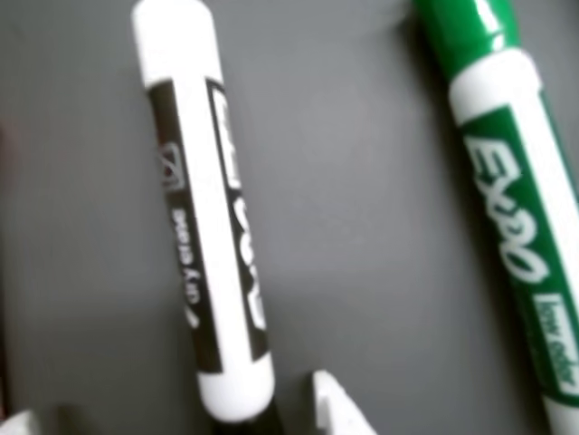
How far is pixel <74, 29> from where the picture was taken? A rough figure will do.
About 4 in from the camera.
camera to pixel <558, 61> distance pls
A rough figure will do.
It's 3 in away.
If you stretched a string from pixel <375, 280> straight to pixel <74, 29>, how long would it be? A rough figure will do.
My estimate is 4 in.
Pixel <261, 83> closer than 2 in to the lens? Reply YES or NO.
NO.
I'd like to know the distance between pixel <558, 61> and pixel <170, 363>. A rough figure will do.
About 5 in, straight-line.
